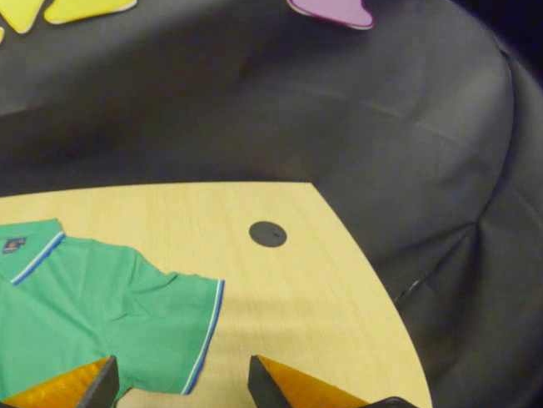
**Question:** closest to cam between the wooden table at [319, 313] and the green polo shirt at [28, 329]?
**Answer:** the green polo shirt

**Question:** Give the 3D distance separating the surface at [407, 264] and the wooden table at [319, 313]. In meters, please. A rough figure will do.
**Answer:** 0.43 meters

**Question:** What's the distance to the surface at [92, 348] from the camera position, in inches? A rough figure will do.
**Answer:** 7 inches

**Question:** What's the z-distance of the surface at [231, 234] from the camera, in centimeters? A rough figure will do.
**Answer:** 36 centimeters

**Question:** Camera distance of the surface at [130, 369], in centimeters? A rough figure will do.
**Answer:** 17 centimeters

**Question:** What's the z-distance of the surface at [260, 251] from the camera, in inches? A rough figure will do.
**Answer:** 14 inches

